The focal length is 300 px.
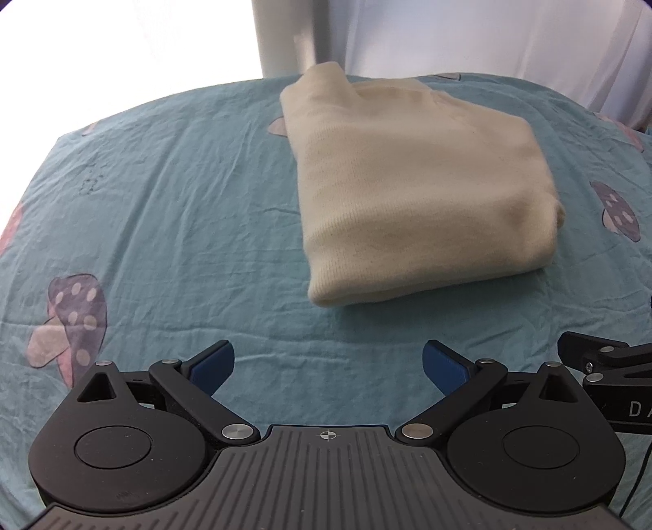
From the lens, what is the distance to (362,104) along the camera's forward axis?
275mm

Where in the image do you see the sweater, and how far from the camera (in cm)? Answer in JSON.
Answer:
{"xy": [408, 196], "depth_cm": 18.4}

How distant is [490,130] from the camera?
229 millimetres

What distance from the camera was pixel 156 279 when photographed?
23.0 centimetres

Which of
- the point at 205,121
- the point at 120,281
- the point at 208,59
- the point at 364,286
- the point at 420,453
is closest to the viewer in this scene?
the point at 420,453

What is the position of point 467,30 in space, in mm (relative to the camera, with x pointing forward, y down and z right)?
(356, -403, 238)

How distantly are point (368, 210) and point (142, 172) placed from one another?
28.4 cm

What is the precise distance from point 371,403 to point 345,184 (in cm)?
13.9

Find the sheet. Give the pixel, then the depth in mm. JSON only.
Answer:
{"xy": [171, 212], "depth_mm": 266}

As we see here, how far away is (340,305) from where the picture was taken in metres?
0.190

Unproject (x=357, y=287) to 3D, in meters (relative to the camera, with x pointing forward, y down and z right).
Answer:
(0.176, 0.011, 0.018)

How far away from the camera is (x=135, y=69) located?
0.361 meters

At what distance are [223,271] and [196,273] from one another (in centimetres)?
2.5

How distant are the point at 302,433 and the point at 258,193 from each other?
23.6 cm

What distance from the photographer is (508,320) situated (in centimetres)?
18.8

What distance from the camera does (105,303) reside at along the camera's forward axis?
221 millimetres

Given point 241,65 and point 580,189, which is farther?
point 241,65

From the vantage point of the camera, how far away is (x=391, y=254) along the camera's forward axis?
0.175 m

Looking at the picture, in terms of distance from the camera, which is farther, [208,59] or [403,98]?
[208,59]
